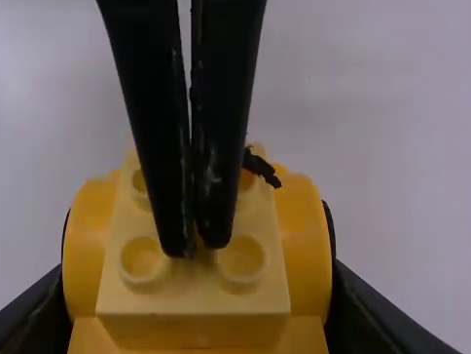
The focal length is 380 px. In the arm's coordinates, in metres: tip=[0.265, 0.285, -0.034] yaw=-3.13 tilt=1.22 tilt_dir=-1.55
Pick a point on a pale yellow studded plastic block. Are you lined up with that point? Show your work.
Pale yellow studded plastic block: pixel (197, 300)
Spot straight below the gripper: (199, 283)
Error right in the picture ≈ 0.001 m
Error up in the picture ≈ -0.016 m
Picture right, in the arm's axes = (cos(yaw), sin(yaw)) = (cos(-3.13), sin(-3.13)) = (-1.000, -0.012)
Picture up, in the arm's axes = (-sin(yaw), cos(yaw)) = (0.012, -1.000)
Move = error right × picture right + error up × picture up = 0.001 × (-1.000, -0.012) + (-0.016) × (0.012, -1.000) = (-0.001, 0.016) m
New position = tip + move = (0.265, 0.285) + (-0.001, 0.016) = (0.264, 0.301) m
Distance to move = √((-0.001)² + 0.016²) = 0.016 m
Lined up (within 0.02 m)? 0.016 < 0.02, so yes
